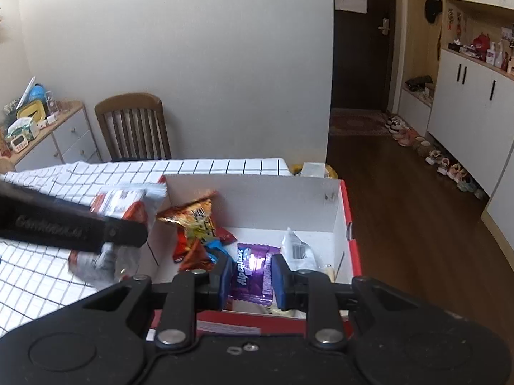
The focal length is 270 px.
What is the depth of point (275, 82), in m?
1.046
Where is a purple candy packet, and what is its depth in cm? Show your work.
Location: (252, 269)
Opposite edges: (250, 302), (258, 244)
Size in pixels = √((258 − 250)² + (302 − 244)²) = 59 px
Actual size ≈ 3.0 cm
Distance = focal length × actual size / size in pixels = 270 × 3.0 / 59 = 13.7 cm
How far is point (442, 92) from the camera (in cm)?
151.2
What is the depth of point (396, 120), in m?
2.178
